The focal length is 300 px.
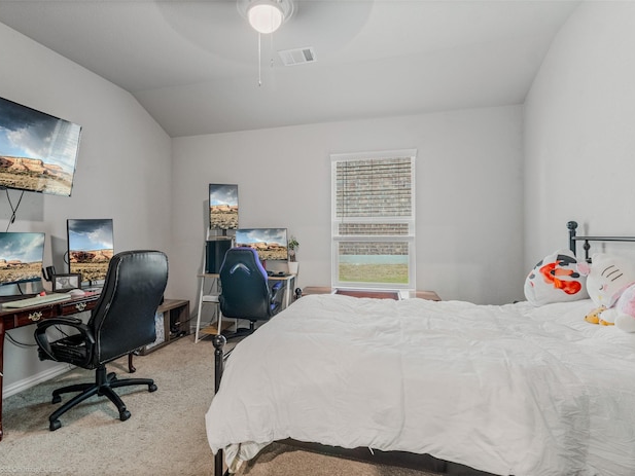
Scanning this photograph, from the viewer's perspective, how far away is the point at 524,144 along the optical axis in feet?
10.4

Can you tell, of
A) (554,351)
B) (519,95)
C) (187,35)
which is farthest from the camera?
(519,95)

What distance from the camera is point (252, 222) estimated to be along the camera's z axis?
3999mm

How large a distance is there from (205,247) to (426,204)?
282cm

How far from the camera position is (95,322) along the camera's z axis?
1942 millimetres

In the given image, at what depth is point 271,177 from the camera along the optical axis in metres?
3.93

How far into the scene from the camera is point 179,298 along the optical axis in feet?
13.7

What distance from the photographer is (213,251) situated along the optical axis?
12.3ft

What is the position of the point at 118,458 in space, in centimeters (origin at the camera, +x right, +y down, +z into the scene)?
(-110, 121, 166)

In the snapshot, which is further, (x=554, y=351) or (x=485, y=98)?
(x=485, y=98)

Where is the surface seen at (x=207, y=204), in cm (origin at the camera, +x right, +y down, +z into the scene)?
(-151, -46, 413)

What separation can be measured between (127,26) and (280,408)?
300 cm

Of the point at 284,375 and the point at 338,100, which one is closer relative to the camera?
the point at 284,375

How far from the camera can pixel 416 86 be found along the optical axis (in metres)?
3.13

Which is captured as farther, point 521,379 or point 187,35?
point 187,35

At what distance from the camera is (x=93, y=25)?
2401mm

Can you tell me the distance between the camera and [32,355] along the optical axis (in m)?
2.53

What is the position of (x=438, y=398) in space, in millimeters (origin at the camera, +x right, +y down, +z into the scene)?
(446, 590, 1107)

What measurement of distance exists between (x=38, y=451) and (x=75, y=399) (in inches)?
13.2

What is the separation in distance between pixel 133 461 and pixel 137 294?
962mm

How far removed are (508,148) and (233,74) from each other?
3.03 m

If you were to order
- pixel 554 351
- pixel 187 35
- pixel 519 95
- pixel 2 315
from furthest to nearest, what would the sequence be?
pixel 519 95 > pixel 187 35 > pixel 2 315 > pixel 554 351

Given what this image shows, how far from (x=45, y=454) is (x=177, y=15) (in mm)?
2975
